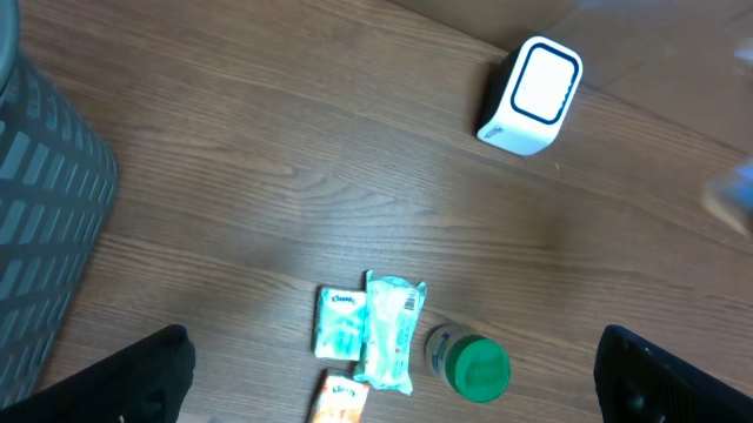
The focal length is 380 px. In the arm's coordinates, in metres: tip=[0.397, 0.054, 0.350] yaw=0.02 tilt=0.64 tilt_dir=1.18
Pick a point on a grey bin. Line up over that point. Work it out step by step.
Grey bin: pixel (59, 172)
Where the gripper would land: (287, 277)
Gap right in the image ≈ -0.167 m
Gap up in the image ≈ 0.079 m
Image right, in the arm's axes = (cos(yaw), sin(yaw)) = (cos(0.02), sin(0.02)) = (1.000, 0.020)
Image up, in the arm's axes = (-sin(yaw), cos(yaw)) = (-0.020, 1.000)
Move = gap right * image right + gap up * image up = -0.167 * (1.000, 0.020) + 0.079 * (-0.020, 1.000) = (-0.169, 0.076) m
New position = tip + move = (0.397, 0.054) + (-0.169, 0.076) = (0.228, 0.130) m
Distance to move = sqrt((-0.169)^2 + 0.076^2) = 0.185 m
Lined up before the move (within 0.02 m)? 0.185 >= 0.02, so no
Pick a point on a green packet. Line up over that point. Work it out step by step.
Green packet: pixel (395, 299)
Where the gripper would land: (287, 277)
Gap right in the image ≈ 0.122 m
Gap up in the image ≈ -0.024 m
Image right, in the arm's axes = (cos(yaw), sin(yaw)) = (cos(0.02), sin(0.02)) = (1.000, 0.020)
Image up, in the arm's axes = (-sin(yaw), cos(yaw)) = (-0.020, 1.000)
Move = gap right * image right + gap up * image up = 0.122 * (1.000, 0.020) + (-0.024) * (-0.020, 1.000) = (0.122, -0.022) m
New position = tip + move = (0.397, 0.054) + (0.122, -0.022) = (0.519, 0.032) m
Distance to move = sqrt(0.122^2 + (-0.022)^2) = 0.124 m
Lined up before the move (within 0.02 m)? 0.124 >= 0.02, so no
